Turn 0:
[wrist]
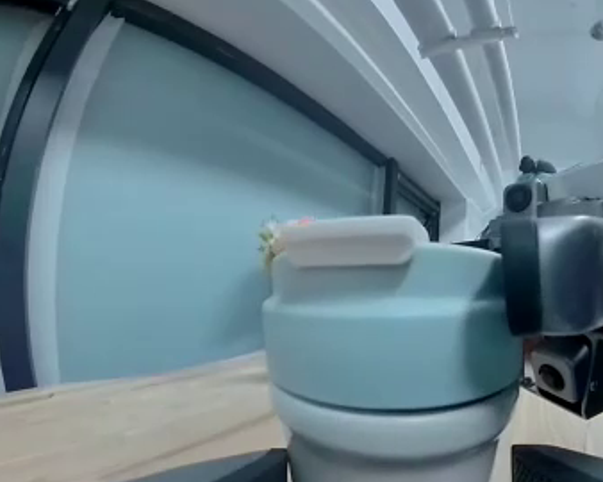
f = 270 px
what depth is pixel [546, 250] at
About 40 mm
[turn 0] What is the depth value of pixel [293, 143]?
About 1314 mm
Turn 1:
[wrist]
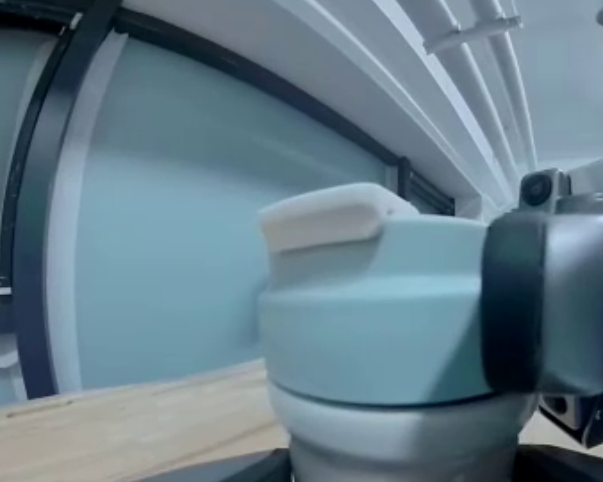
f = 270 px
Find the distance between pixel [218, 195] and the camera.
About 1032 mm
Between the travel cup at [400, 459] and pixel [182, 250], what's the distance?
About 976 mm
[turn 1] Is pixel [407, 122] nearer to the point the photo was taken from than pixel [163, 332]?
No
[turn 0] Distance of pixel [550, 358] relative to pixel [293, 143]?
About 1333 mm
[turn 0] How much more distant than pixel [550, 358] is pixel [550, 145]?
About 2244 mm
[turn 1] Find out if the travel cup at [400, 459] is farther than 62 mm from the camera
No
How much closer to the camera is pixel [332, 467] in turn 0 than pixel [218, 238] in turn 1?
960 mm
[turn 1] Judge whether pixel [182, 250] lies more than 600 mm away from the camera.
Yes
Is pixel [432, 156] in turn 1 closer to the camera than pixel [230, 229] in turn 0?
No
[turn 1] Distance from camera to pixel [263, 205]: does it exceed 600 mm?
Yes
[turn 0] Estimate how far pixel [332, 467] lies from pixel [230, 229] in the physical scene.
About 1059 mm
